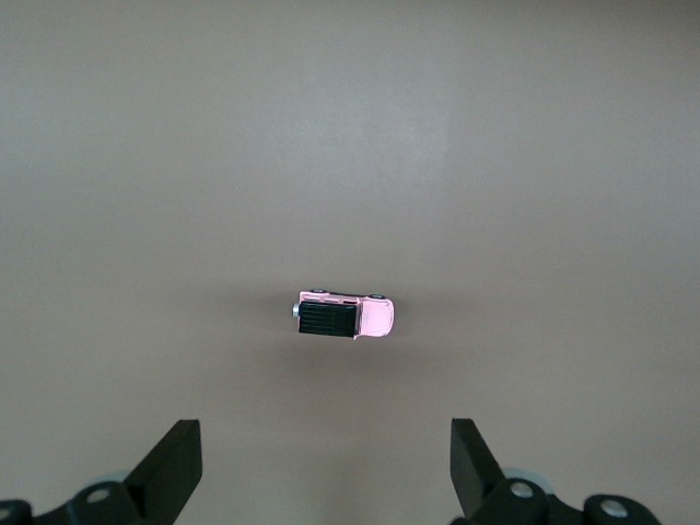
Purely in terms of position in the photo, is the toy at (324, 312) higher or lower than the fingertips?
higher

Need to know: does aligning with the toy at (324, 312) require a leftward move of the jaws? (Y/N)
Y

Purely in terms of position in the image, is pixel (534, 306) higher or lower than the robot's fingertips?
higher

